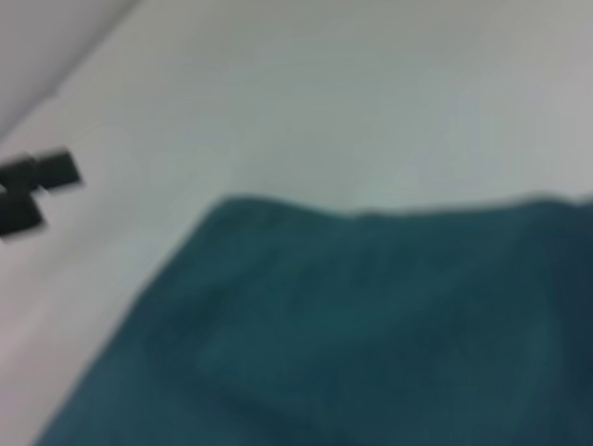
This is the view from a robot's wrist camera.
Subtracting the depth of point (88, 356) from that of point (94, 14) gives 46.5 cm.
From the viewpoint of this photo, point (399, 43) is 46.4 cm away.
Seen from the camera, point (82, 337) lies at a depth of 39.9 cm.
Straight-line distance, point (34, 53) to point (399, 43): 54.5 cm.
